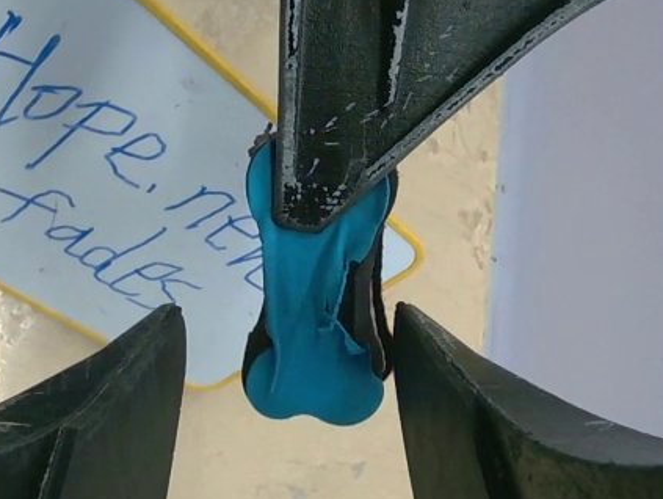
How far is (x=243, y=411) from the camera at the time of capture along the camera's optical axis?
1.680 feet

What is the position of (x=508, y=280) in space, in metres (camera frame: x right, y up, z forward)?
(0.203, -0.035, 0.725)

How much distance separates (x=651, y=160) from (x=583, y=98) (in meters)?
0.101

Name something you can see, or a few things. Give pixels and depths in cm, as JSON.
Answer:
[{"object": "blue-and-black eraser", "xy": [314, 327], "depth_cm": 15.2}]

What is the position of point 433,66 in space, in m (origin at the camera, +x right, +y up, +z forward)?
(0.021, 0.038, 0.131)

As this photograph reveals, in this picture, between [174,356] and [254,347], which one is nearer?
[174,356]

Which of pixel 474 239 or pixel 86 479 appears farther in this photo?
pixel 474 239

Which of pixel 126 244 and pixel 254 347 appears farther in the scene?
pixel 126 244

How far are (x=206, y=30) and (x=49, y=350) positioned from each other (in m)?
0.263

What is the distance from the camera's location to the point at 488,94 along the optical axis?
2.251ft

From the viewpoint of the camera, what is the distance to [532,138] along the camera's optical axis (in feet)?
2.323

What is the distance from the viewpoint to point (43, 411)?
0.081m

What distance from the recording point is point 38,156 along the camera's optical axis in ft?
1.009

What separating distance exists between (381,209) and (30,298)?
1.026 feet

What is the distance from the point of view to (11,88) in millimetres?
281

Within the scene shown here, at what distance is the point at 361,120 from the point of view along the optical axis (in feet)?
0.444

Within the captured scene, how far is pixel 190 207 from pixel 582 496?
0.301m

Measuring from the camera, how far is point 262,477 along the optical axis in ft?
1.733
